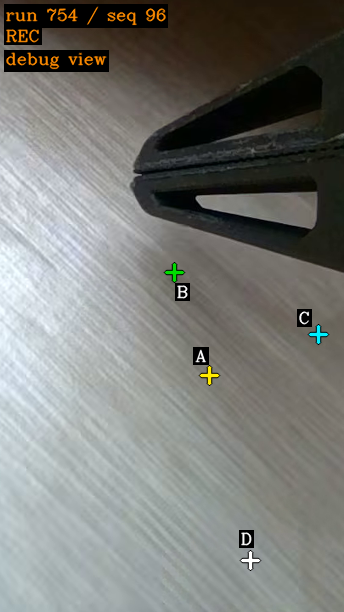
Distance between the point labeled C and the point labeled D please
6.2 cm.
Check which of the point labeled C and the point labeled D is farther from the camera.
The point labeled C.
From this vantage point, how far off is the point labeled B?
14.9 cm.
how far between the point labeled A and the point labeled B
2.8 cm.
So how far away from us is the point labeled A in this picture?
14.4 cm.
